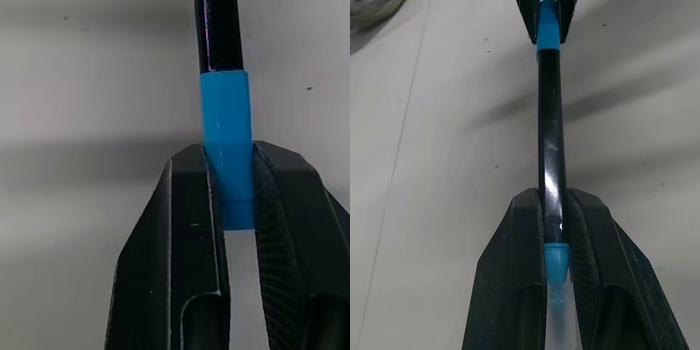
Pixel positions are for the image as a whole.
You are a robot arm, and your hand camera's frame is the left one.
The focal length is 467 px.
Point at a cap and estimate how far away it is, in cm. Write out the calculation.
Location: (224, 124)
Edges: (223, 71), (234, 230)
Span in the image = √((234 − 223)² + (230 − 71)²) = 159 px
True span ≈ 3.2 cm
Distance = focal length × true span / span in the image = 467 × 3.2 / 159 = 9.4 cm
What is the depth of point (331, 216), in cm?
7.0
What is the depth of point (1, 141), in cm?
13.8
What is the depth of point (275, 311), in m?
0.073
